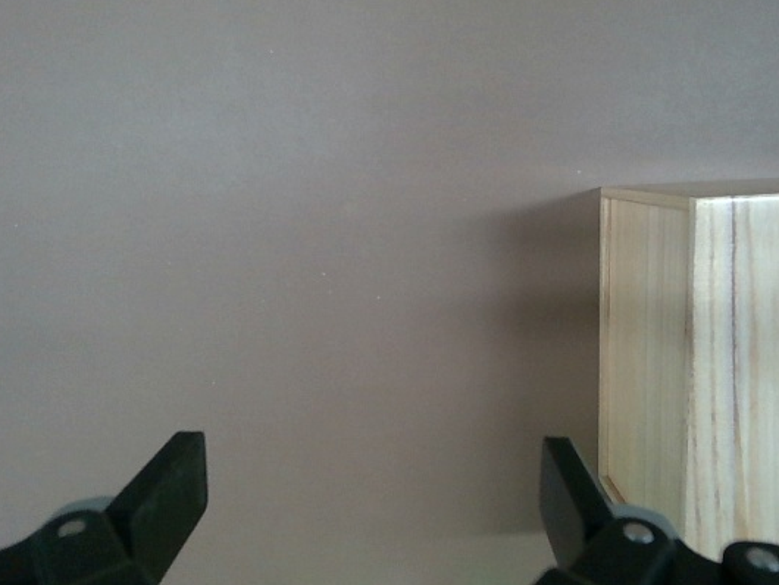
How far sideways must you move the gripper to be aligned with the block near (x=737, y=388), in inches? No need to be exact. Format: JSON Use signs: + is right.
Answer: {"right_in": 10}
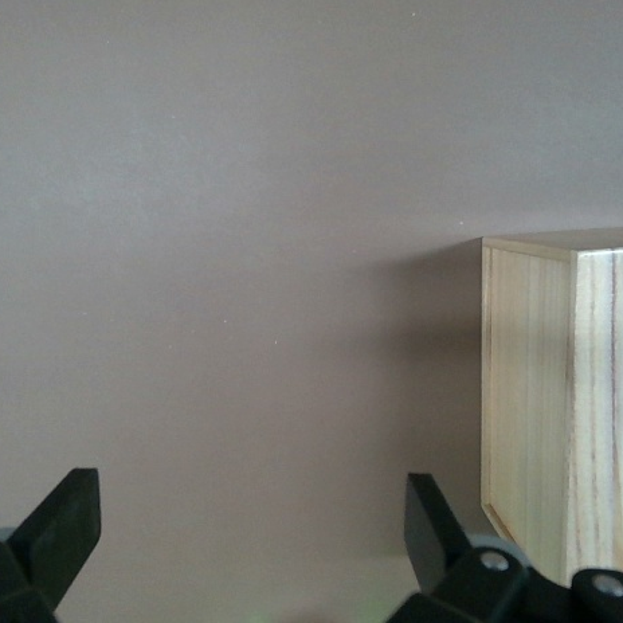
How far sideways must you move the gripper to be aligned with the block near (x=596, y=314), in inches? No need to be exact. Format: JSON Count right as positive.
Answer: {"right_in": 10}
